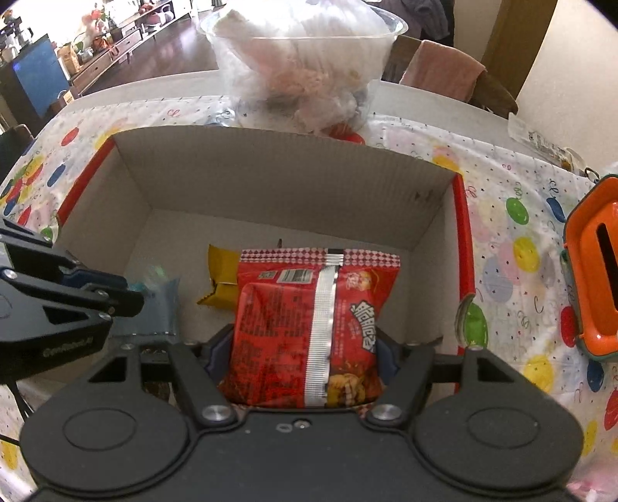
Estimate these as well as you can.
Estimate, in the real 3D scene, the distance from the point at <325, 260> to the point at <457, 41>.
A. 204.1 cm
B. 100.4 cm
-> A
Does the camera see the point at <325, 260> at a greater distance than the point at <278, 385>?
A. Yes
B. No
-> A
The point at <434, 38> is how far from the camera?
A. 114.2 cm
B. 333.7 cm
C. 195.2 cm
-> A
